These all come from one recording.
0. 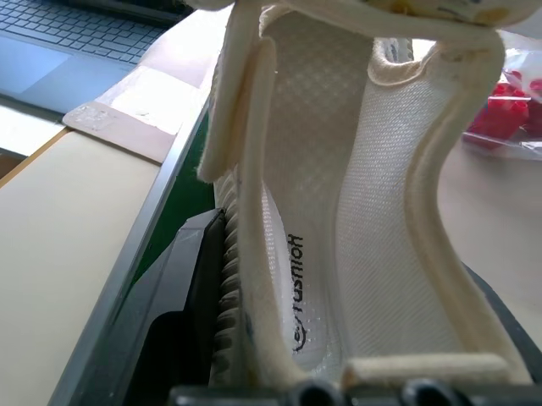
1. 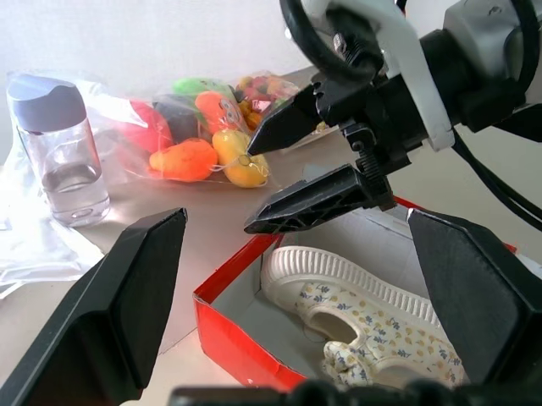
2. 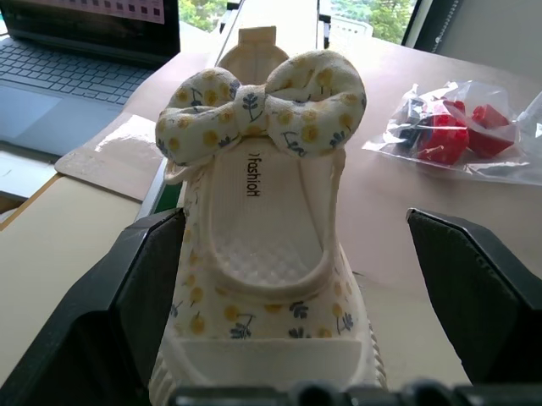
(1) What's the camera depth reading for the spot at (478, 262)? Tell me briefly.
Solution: The depth is 6.9 cm.
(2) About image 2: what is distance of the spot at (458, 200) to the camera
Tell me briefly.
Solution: Around 29.2 cm.
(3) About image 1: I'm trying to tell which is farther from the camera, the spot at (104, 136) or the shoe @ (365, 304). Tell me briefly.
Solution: The spot at (104, 136), by depth.
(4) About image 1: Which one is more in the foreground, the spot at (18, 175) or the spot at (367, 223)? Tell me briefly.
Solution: The spot at (367, 223), I think.
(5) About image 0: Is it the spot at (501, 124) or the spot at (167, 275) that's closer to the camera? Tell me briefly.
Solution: The spot at (167, 275) is the nearer one.
